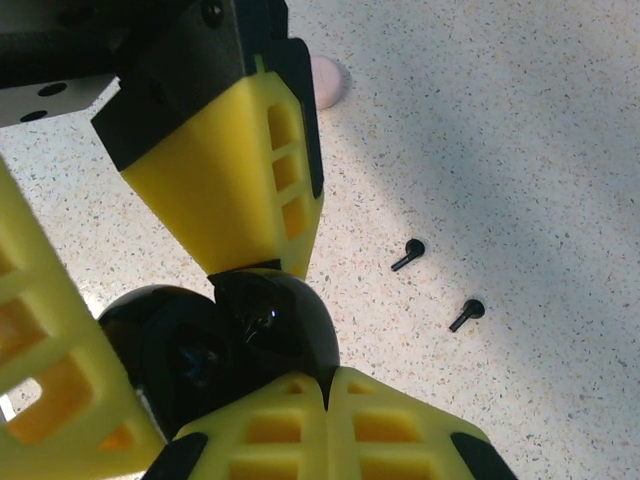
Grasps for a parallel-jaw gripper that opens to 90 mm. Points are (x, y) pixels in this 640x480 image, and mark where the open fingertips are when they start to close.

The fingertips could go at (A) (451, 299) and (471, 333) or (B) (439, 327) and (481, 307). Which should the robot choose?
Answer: A

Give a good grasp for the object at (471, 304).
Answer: [[453, 286], [478, 340]]

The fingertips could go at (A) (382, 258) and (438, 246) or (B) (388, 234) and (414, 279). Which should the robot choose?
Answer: B

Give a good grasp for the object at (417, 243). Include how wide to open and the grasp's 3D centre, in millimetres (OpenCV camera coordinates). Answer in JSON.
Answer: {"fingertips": [[392, 230], [429, 274]], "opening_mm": 47, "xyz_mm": [73, 7, 321]}

